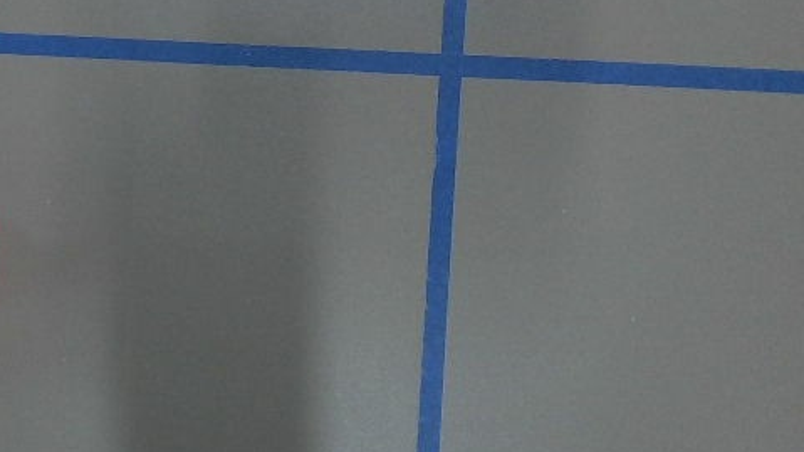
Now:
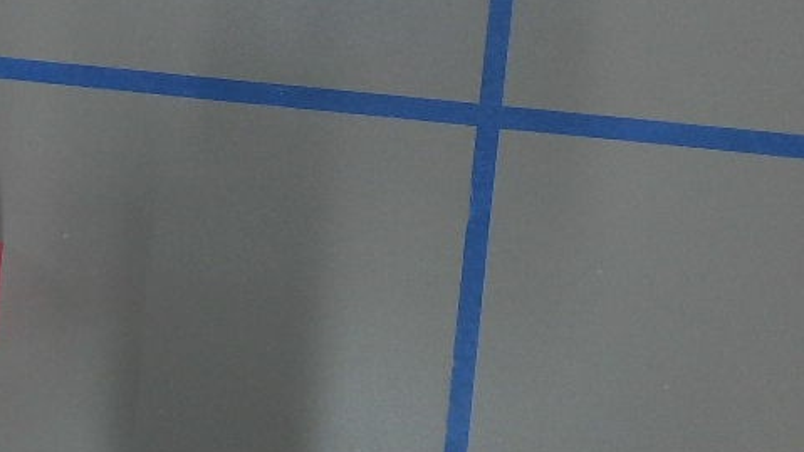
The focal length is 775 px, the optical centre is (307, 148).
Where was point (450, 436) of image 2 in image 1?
[427, 376]
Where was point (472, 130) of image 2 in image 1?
[435, 79]
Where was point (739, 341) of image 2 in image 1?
[703, 273]
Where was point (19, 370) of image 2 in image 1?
[9, 332]
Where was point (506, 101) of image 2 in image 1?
[466, 50]
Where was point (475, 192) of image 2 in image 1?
[441, 140]
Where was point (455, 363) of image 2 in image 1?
[429, 306]
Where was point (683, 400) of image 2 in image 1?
[651, 332]
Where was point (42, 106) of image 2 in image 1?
[20, 77]
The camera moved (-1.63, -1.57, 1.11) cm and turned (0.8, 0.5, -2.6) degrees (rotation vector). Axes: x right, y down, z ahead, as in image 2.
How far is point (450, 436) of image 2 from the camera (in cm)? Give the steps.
In image 1: (427, 376)
Lens distortion: small
Without the rotation = (427, 376) rotated by (-0.8, -0.5, 2.6) degrees = (410, 393)
Shift in y = 393 − 436 = -43 px
Pixels from centre = 393 − 148 = 245 px
Depth = (focal length × move down − pixels from centre × move ahead) / shift = (775 × (-1.57) − 245 × 1.11) / (-43) = (-1216.75 − 271.95) / (-43) = -1488.7 / (-43) = 34.6 cm
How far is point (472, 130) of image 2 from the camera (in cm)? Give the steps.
In image 1: (435, 79)
Lens distortion: small
Without the rotation = (435, 79) rotated by (-0.8, -0.5, 2.6) degrees = (431, 96)
Shift in x = 431 − 472 = -41 px
Pixels from centre = 431 − 307 = 124 px
Depth = (focal length × move right − pixels from centre × move ahead) / shift = (775 × (-1.63) − 124 × 1.11) / (-41) = (-1263.25 − 137.64) / (-41) = -1400.89 / (-41) = 34.2 cm
